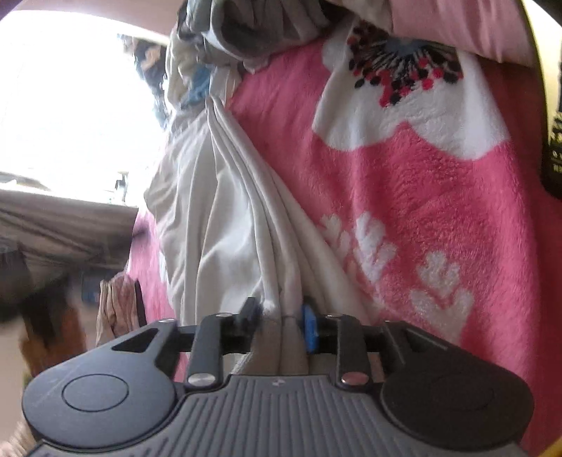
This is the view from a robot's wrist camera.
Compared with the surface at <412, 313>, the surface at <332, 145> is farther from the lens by 6.9cm.
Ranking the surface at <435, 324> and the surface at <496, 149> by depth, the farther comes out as the surface at <435, 324>.
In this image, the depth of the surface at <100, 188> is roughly 229.7cm.
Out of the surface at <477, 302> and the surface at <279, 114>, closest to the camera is the surface at <477, 302>.
